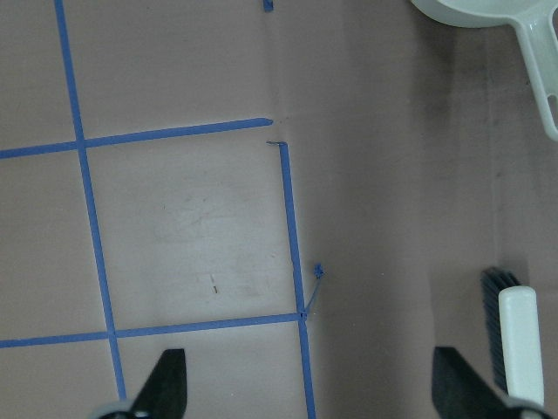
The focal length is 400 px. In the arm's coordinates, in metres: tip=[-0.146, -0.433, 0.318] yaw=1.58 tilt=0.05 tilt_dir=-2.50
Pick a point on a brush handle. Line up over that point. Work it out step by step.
Brush handle: pixel (516, 300)
Where the gripper would land: (302, 239)
Offset right in the picture ≈ 0.226 m
Offset up in the picture ≈ -0.062 m
Picture right, in the arm's axes = (cos(yaw), sin(yaw)) = (cos(1.58), sin(1.58)) = (-0.009, 1.000)
Picture up, in the arm's axes = (-sin(yaw), cos(yaw)) = (-1.000, -0.009)
Move = offset right × picture right + offset up × picture up = 0.226 × (-0.009, 1.000) + (-0.062) × (-1.000, -0.009) = (0.060, 0.227) m
Goal = tip + move = (-0.146, -0.433) + (0.060, 0.227) = (-0.086, -0.206) m
Distance to move = √(0.060² + 0.227²) = 0.235 m
Lined up already (within 0.02 m)? 0.235 ≥ 0.02, so no
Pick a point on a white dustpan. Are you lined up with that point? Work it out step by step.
White dustpan: pixel (529, 17)
Where the gripper would land: (302, 239)
Offset right in the picture ≈ 0.234 m
Offset up in the picture ≈ 0.230 m
Picture right, in the arm's axes = (cos(yaw), sin(yaw)) = (cos(1.58), sin(1.58)) = (-0.009, 1.000)
Picture up, in the arm's axes = (-sin(yaw), cos(yaw)) = (-1.000, -0.009)
Move = offset right × picture right + offset up × picture up = 0.234 × (-0.009, 1.000) + 0.230 × (-1.000, -0.009) = (-0.232, 0.232) m
Goal = tip + move = (-0.146, -0.433) + (-0.232, 0.232) = (-0.378, -0.201) m
Distance to move = √((-0.232)² + 0.232²) = 0.328 m
Lined up (within 0.02 m)? 0.328 ≥ 0.02, so no
